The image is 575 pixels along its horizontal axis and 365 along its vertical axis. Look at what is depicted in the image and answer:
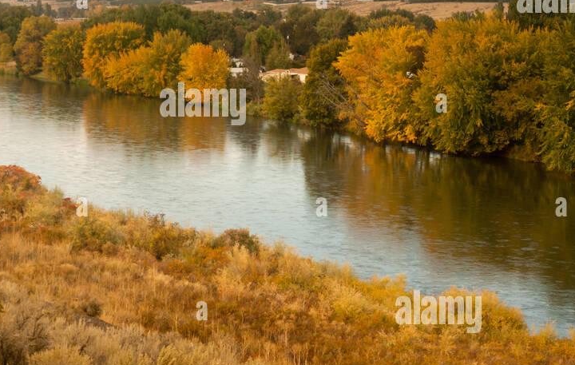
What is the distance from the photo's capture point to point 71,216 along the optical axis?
23.3 metres

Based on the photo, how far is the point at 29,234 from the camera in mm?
19822

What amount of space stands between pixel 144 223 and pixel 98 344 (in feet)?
53.9

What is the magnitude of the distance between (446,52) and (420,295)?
3388 centimetres

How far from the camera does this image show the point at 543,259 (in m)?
28.3

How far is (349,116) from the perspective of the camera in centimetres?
5849

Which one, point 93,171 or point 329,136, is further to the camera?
point 329,136

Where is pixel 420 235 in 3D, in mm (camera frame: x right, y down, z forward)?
(5091, 2017, 30751)

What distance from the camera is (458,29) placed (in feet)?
170

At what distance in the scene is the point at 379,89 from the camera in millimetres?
54416

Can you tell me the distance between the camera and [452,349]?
14827 millimetres

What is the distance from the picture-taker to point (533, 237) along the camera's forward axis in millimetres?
31217

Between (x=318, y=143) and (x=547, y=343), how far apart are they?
36.3m

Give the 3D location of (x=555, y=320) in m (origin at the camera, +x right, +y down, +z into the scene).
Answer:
(7.20, 3.72, 22.07)

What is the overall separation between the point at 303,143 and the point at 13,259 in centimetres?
3687

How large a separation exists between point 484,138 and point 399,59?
8.85m

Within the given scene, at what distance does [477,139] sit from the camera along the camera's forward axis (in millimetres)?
49184

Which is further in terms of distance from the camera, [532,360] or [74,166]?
[74,166]

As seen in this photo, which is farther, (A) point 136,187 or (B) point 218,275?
(A) point 136,187

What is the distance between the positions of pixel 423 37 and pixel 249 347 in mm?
46866

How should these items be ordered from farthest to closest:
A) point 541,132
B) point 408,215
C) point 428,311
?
1. point 541,132
2. point 408,215
3. point 428,311

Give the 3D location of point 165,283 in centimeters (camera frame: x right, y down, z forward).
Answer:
(-262, 217, 1656)

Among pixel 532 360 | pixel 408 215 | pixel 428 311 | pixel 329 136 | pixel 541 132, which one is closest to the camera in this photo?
pixel 532 360
